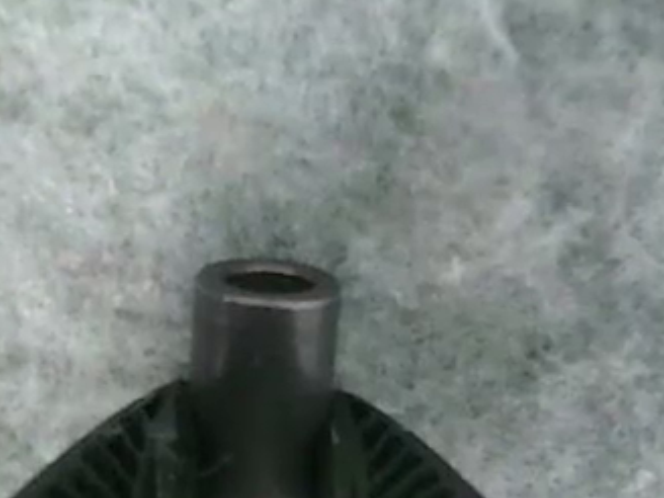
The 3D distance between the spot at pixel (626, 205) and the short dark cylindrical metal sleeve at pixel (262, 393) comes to 5.6 cm.
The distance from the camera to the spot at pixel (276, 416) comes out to 11.3 cm.
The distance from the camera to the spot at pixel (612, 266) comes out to 12.7 cm.
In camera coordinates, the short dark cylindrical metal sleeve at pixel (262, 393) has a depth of 11.2 cm.
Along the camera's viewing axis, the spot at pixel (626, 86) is 12.2 cm out.
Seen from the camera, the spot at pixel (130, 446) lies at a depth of 10.8 cm.
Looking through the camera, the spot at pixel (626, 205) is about 12.5 cm away.
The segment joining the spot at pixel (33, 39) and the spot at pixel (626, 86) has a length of 7.8 cm.
